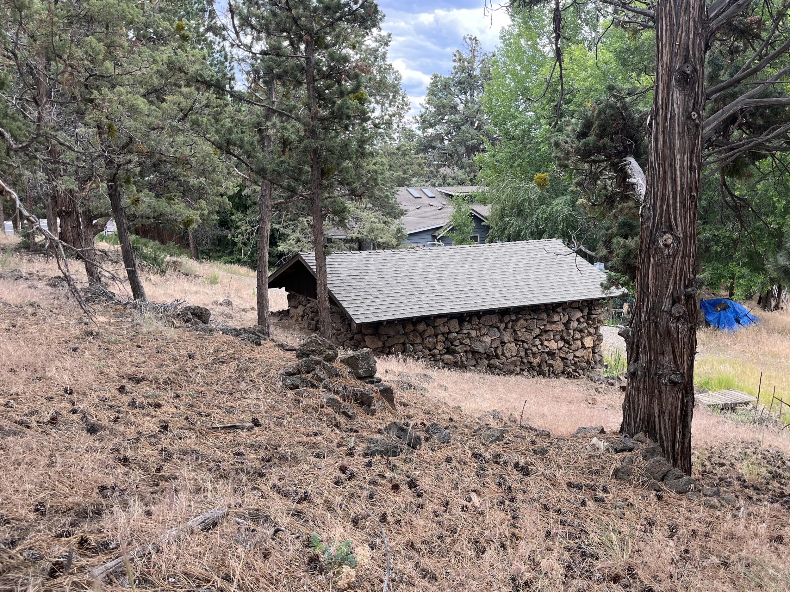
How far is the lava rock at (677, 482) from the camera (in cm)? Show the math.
Edges: (667, 472), (692, 488)
True size ≈ 27.1 cm
Size in pixels = sqrt((692 - 667)^2 + (488 - 472)^2) = 30 px
Focal length ≈ 710 px
Depth = focal length * true size / size in pixels = 710 * 27.1 / 30 = 641.4 cm
